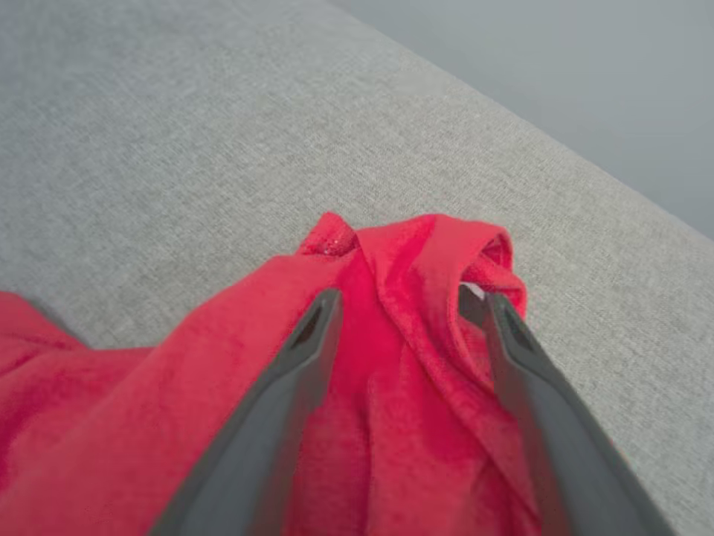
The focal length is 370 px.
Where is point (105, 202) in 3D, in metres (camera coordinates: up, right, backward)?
(0.028, -0.106, -0.164)

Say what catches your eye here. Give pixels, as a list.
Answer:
- garment (108, 417)

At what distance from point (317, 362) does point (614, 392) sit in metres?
0.122

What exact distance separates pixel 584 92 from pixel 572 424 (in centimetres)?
38.5

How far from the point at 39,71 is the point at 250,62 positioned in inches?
4.24

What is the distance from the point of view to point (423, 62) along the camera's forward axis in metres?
0.232

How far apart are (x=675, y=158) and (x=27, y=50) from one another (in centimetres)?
49.0

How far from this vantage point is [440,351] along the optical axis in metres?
0.103

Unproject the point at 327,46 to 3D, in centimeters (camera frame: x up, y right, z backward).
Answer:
(13.3, -1.8, -22.1)

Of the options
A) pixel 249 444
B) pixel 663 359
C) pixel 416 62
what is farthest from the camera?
pixel 416 62

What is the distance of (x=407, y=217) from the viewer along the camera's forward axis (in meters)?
0.164

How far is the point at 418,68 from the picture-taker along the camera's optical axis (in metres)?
0.225

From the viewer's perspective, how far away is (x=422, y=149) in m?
0.185

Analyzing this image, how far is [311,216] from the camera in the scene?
0.162 meters

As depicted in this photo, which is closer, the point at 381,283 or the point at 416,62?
the point at 381,283

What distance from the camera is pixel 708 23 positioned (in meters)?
0.230

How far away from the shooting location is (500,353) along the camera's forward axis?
85 mm

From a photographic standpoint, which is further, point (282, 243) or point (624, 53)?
point (624, 53)
